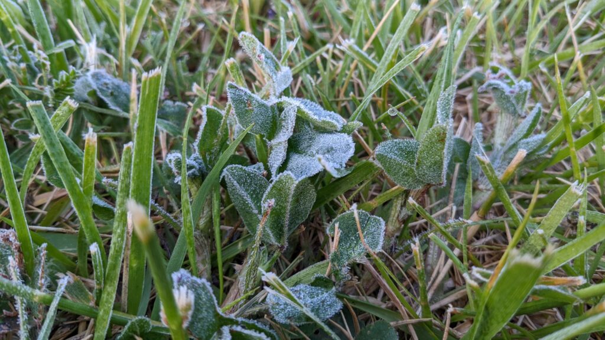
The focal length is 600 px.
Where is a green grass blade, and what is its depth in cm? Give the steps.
Position in the image: (142, 177)
Endpoints: (132, 313), (152, 70)
Apparent span = sqrt((152 - 132)^2 + (313 - 70)^2) = 244 px
Physical span: about 4.5 cm
Distance = focal length * physical span / apparent span = 600 * 4.5 / 244 = 11.1 cm
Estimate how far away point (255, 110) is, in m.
0.12
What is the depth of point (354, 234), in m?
0.12
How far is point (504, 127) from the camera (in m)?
0.15
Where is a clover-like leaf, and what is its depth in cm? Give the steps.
Position in the image: (209, 309)
Endpoints: (172, 275), (276, 338)
Apparent span = sqrt((276 - 172)^2 + (338 - 275)^2) = 122 px
Physical span: about 2.1 cm
Distance = focal length * physical span / apparent span = 600 * 2.1 / 122 = 10.3 cm
